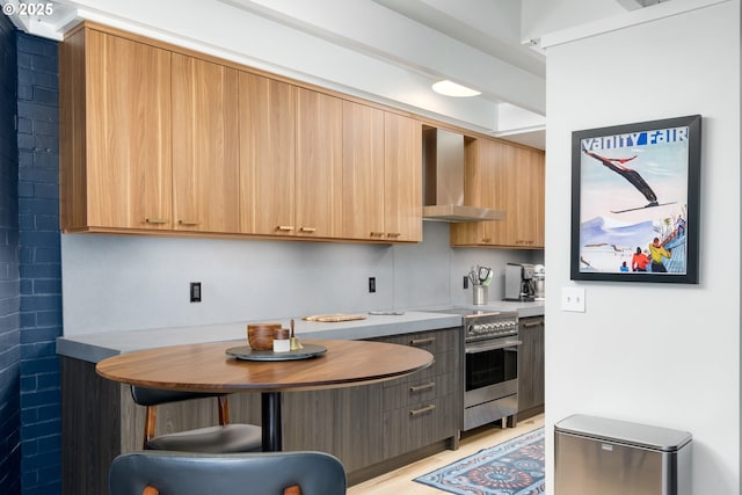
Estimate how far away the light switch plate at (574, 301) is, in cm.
281.6
